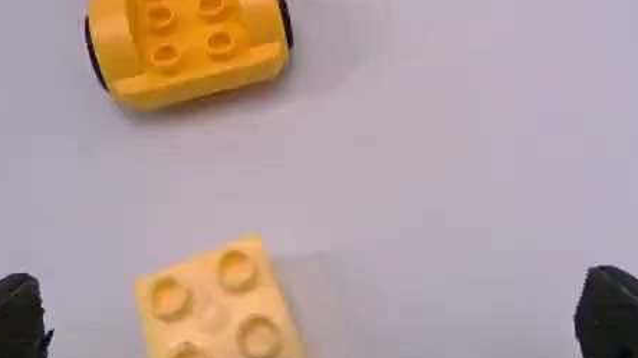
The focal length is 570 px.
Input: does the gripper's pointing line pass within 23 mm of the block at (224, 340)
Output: no
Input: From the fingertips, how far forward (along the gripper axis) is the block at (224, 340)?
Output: 16 mm
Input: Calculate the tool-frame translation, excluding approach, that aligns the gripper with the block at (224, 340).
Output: left by 19 mm and down by 28 mm
